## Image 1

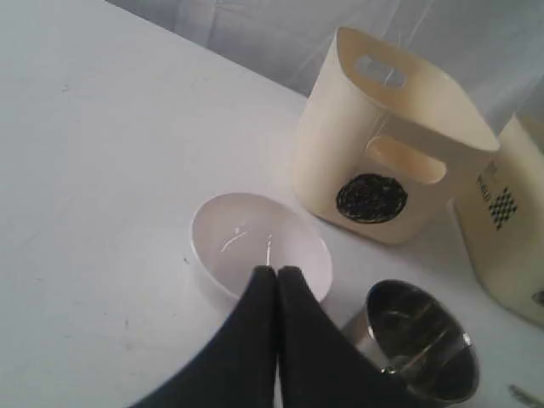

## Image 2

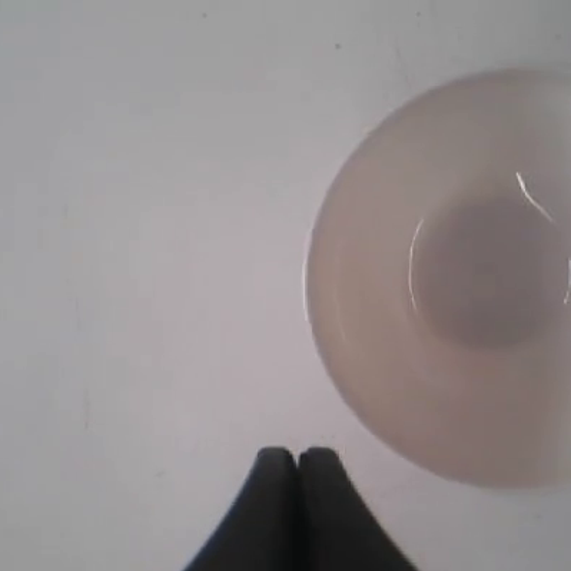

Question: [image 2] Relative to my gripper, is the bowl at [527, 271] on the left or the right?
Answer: Right.

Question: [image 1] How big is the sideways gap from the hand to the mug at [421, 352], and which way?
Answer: Right by 10 centimetres.

